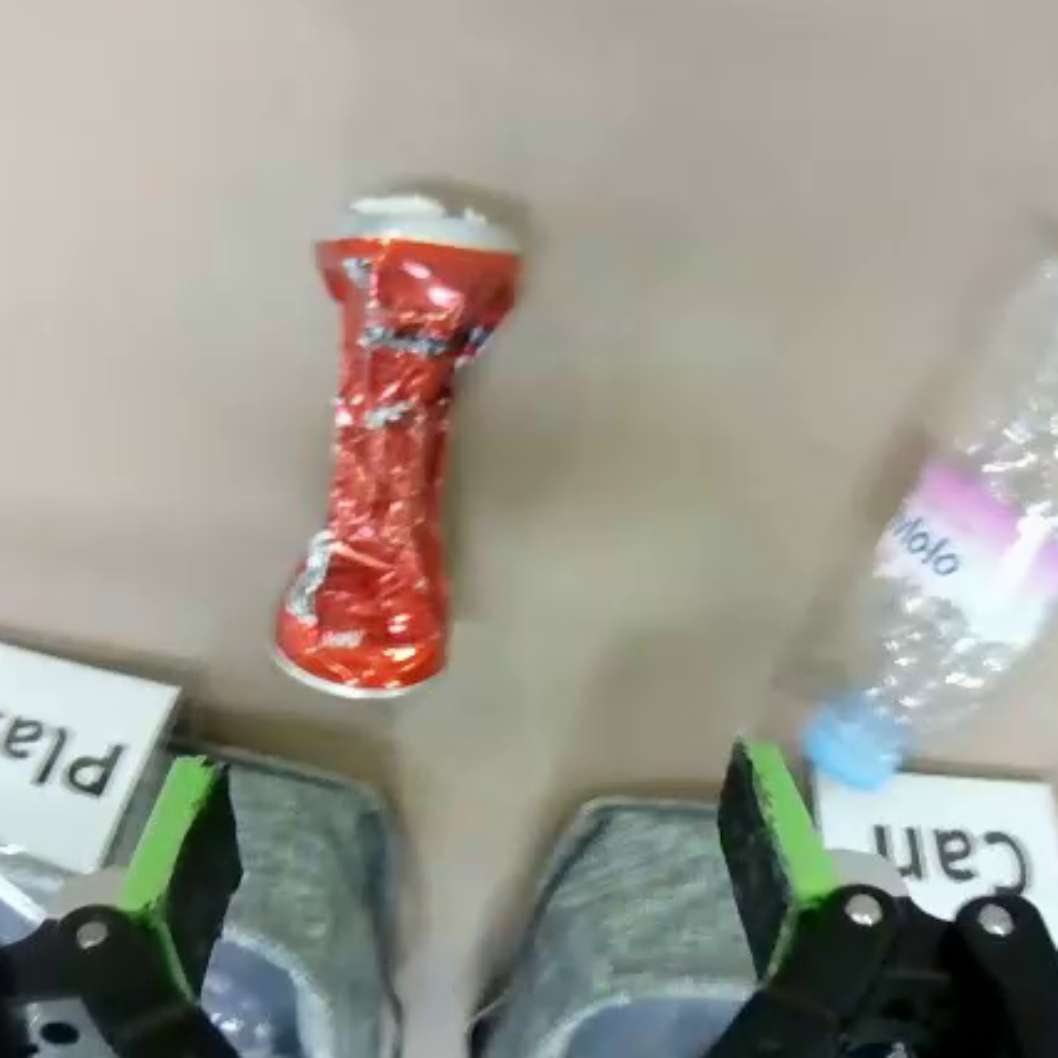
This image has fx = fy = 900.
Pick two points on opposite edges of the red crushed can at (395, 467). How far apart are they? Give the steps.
Real span ≈ 13.0 cm
Edge pixels: (370, 696), (426, 198)
Span in the image = √((426 − 370)² + (696 − 198)²) = 501 px
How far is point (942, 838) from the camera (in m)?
0.27
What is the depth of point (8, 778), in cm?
26.1
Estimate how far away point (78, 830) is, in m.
0.25
